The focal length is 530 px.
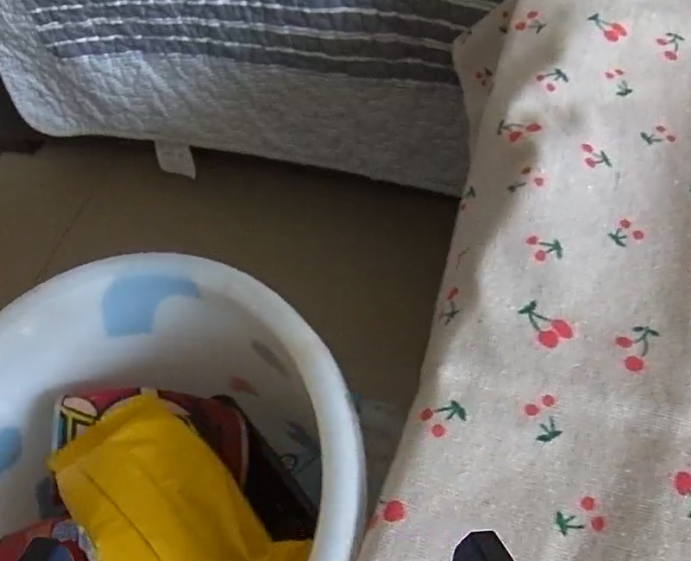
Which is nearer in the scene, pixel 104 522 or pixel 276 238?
pixel 104 522

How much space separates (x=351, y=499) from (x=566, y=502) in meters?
0.058

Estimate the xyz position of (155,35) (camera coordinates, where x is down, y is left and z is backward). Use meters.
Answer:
(-0.202, 0.146, -0.473)

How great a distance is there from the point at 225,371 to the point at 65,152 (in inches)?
23.83

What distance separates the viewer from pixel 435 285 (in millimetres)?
547

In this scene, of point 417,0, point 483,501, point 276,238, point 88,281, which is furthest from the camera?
point 276,238

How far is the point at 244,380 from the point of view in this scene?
27.7 centimetres

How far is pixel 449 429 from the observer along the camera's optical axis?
169 millimetres

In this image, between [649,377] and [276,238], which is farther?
[276,238]

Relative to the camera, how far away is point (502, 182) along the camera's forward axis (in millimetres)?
219

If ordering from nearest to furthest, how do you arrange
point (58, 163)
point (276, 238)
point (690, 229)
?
point (690, 229)
point (276, 238)
point (58, 163)

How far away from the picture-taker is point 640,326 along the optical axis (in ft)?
0.575

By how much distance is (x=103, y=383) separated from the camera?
0.268 meters

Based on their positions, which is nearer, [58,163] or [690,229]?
[690,229]

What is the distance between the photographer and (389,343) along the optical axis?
523 millimetres

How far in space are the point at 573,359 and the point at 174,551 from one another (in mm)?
140

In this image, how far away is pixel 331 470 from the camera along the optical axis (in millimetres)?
168

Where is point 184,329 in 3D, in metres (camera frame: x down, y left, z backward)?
(0.019, 0.065, -0.252)

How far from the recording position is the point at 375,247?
0.579m

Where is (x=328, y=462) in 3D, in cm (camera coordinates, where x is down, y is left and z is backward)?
(5.0, 0.4, -17.0)

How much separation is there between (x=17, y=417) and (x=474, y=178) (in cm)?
21.5

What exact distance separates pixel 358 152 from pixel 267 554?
1.190ft

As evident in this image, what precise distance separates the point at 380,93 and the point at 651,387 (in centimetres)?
32.5
